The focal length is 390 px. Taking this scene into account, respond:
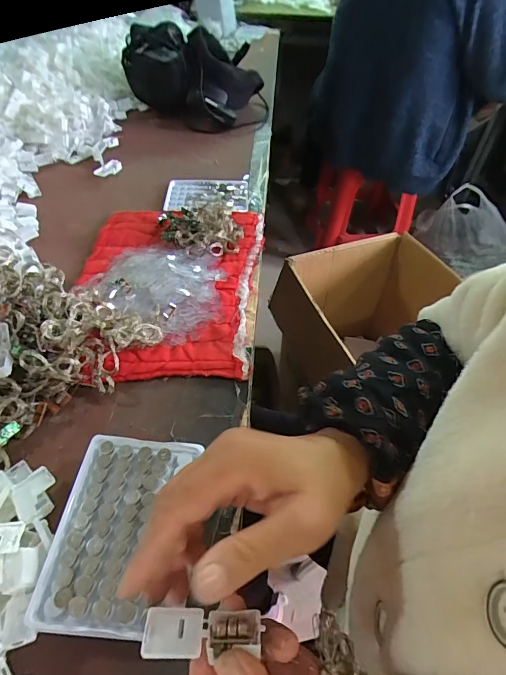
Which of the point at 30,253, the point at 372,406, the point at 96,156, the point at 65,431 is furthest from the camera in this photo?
the point at 96,156

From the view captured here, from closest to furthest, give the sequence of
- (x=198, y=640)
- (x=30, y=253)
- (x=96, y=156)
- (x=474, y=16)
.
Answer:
1. (x=198, y=640)
2. (x=30, y=253)
3. (x=96, y=156)
4. (x=474, y=16)

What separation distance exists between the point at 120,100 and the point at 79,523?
2.835ft

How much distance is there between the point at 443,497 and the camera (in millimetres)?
202

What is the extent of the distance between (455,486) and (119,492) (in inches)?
9.12

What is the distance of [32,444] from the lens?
1.171 feet

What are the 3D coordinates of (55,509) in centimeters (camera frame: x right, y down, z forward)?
(-16.1, 14.0, 32.0)

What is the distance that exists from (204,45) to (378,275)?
65.7cm

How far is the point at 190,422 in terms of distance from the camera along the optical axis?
37.8 centimetres

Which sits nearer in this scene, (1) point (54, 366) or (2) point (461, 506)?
(2) point (461, 506)

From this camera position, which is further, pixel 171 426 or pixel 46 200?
pixel 46 200

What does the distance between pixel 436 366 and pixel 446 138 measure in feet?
3.89

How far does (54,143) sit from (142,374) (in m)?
0.56

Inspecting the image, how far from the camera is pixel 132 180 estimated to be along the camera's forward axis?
2.198ft

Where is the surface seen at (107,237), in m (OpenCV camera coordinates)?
(-0.199, -0.136, 0.535)

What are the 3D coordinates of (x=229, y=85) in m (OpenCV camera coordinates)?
(-0.051, -0.549, 0.855)

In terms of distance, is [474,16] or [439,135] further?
[439,135]

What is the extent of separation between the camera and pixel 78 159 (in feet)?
2.35

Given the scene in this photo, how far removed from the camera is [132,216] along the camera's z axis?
58.0cm

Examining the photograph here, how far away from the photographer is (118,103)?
32.82 inches

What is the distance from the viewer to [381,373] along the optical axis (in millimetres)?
280

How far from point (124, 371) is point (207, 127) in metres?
0.64

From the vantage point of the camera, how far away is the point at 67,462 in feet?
1.14
